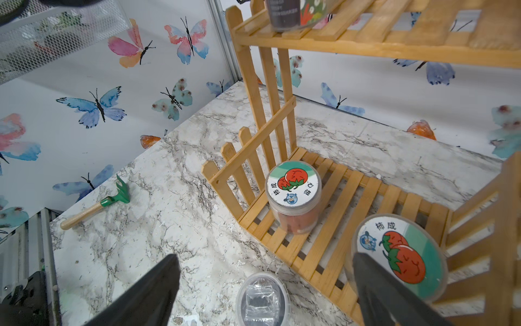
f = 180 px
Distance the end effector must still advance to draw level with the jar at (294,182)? Around 0.166 metres to go.
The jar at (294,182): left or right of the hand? I'd say right.
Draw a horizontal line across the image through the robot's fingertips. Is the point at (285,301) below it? Yes.
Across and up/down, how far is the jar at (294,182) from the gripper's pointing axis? Shift 0.046 metres right and 0.058 metres down.
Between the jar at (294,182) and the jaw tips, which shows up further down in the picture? The jaw tips are further down in the picture.
